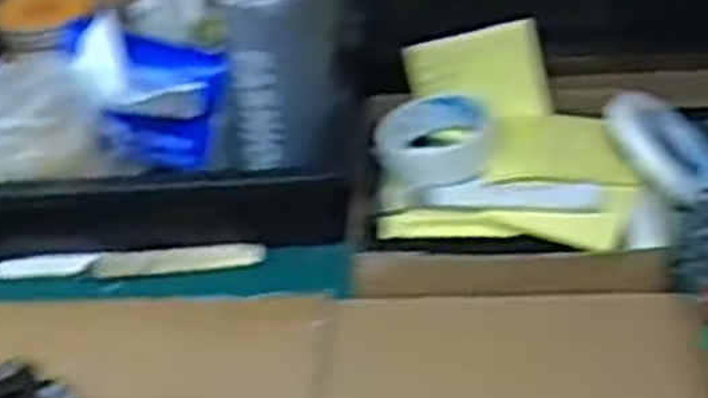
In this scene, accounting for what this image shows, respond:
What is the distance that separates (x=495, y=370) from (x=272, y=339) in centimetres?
15.4

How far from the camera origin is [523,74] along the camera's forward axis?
32.92 inches

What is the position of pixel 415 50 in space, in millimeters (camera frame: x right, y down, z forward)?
(50, -120, 845)

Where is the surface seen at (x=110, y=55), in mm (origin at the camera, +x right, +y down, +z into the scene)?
(-178, -105, 766)

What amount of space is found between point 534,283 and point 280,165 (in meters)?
0.212

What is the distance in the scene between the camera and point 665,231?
732mm

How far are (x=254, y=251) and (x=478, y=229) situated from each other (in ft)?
0.551

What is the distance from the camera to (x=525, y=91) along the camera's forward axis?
32.96 inches

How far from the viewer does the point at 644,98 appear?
0.810 meters

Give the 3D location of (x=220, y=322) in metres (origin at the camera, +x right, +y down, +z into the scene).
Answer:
(-0.092, 0.085, 0.712)

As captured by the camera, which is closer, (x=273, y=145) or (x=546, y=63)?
(x=273, y=145)

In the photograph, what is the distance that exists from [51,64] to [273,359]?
27.6cm

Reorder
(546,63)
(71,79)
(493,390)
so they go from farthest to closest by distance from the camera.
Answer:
1. (546,63)
2. (71,79)
3. (493,390)

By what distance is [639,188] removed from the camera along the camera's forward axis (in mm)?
752

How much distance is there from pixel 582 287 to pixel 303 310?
0.190 metres

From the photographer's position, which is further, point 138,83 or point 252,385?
point 138,83

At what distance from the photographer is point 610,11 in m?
0.837

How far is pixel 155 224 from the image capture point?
816mm

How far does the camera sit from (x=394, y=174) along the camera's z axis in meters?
0.789

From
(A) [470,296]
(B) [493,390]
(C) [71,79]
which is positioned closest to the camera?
(B) [493,390]

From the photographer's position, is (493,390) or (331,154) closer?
(493,390)

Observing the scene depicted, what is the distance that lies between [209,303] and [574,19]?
37.4cm

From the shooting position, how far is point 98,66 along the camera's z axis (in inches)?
30.47
